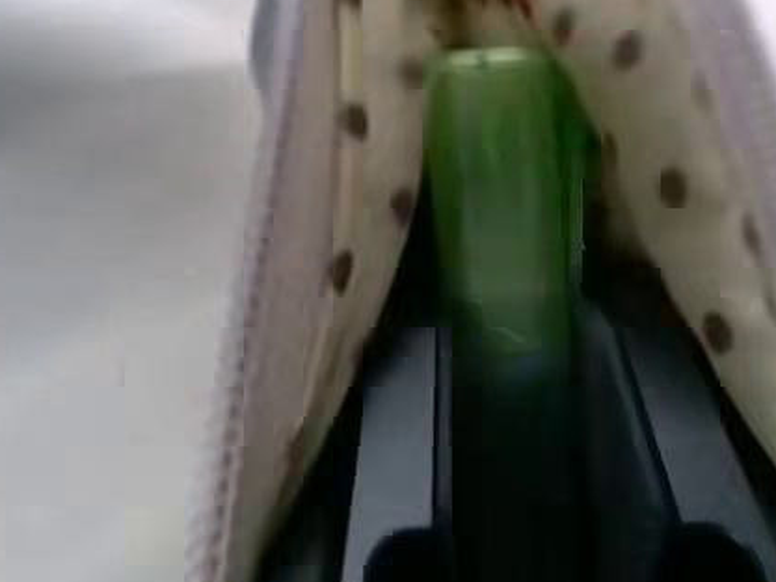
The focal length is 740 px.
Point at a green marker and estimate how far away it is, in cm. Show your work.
Location: (505, 277)
Endpoints: (508, 47), (508, 357)
Apparent size = 357 - 47 = 310 px
True size ≈ 3.1 cm
Distance from the camera = focal length · true size / apparent size = 740 · 3.1 / 310 = 7.4 cm
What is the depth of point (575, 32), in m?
0.070
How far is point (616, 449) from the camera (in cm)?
6.3
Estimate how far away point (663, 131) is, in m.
0.065
